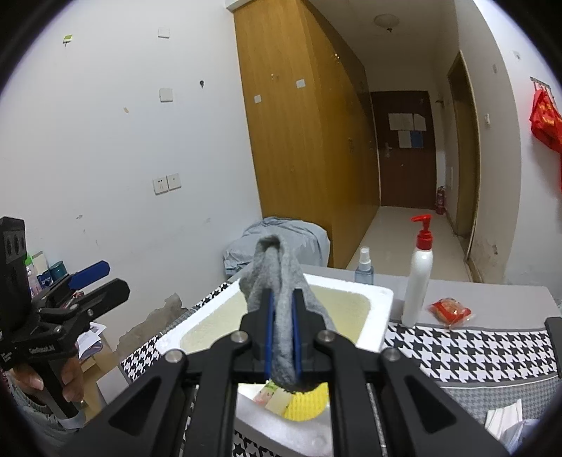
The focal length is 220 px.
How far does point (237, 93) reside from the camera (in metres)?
1.34

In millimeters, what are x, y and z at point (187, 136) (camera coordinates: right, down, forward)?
(-557, -608, 1090)

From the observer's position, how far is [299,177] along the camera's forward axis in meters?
1.46

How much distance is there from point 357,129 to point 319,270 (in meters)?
2.10

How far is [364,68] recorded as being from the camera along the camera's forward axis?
8.581ft

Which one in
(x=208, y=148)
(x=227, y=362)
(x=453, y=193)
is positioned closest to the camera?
(x=227, y=362)

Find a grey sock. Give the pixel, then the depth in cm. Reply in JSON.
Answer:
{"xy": [279, 302], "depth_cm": 10.1}

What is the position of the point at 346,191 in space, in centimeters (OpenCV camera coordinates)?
(55.6, -41.3, 175.5)

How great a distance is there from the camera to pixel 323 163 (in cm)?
132.6

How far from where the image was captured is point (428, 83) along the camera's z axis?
217.9 cm

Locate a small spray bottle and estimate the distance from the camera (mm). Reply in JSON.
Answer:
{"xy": [364, 269], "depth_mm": 371}

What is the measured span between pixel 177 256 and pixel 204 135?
0.77 m

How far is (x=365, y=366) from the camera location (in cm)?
6.2

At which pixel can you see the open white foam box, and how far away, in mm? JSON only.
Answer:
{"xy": [381, 299], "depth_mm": 189}

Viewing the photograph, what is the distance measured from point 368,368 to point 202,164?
1.37 metres

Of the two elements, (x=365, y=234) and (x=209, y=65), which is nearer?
(x=209, y=65)

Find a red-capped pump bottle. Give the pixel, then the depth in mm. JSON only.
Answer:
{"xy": [418, 281], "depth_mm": 285}

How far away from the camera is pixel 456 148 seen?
1.84 m

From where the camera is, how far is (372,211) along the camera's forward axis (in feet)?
9.42

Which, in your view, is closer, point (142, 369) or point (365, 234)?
point (142, 369)

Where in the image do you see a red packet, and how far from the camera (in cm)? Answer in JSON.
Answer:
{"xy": [450, 311], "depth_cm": 29.4}

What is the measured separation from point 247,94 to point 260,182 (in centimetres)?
73.4
